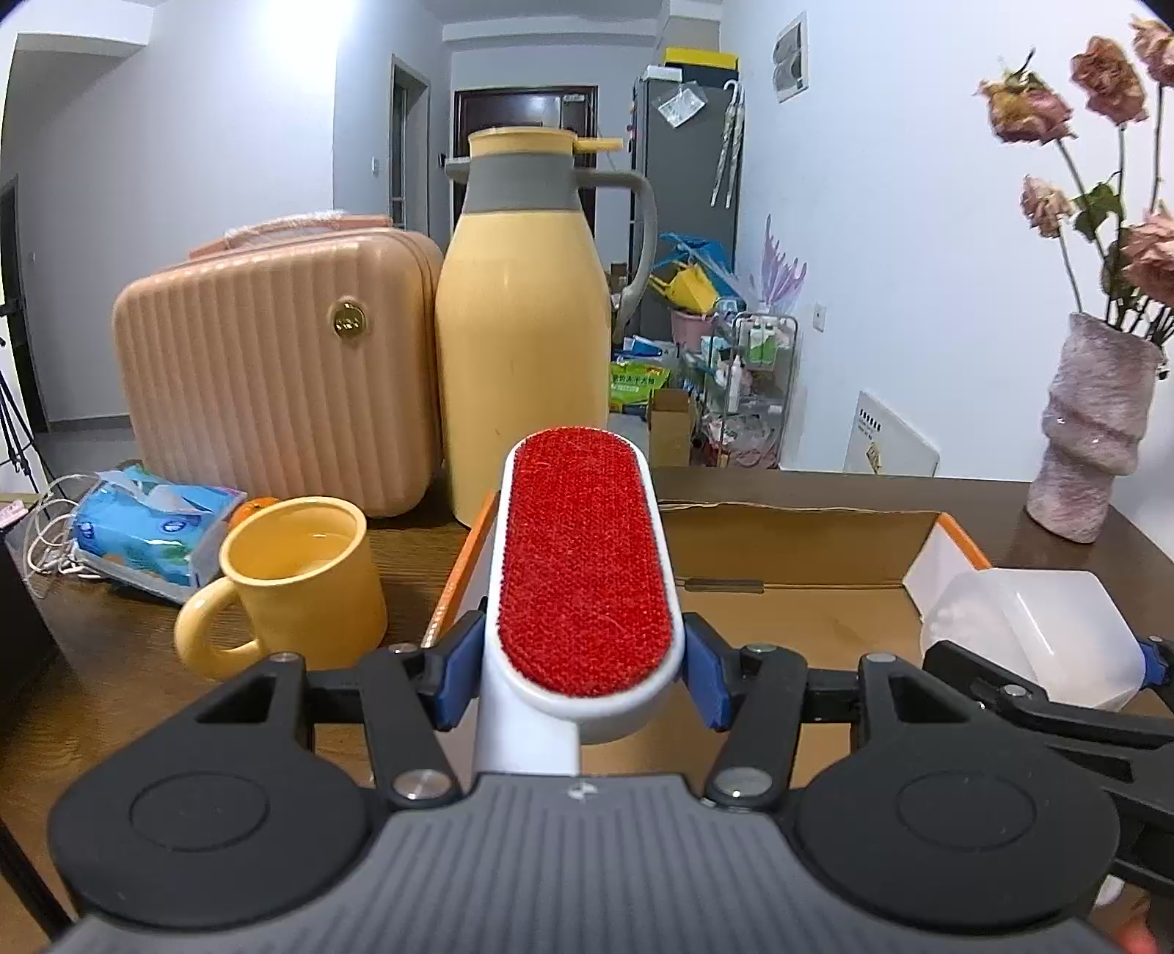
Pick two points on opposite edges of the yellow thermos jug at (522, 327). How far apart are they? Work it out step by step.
Real size ≈ 13.0 cm
Edge pixels: (436, 321), (610, 334)
Apparent size = √((610 - 436)² + (334 - 321)²) = 174 px
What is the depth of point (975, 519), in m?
0.471
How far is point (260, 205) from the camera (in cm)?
206.6
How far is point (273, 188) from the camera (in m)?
2.034
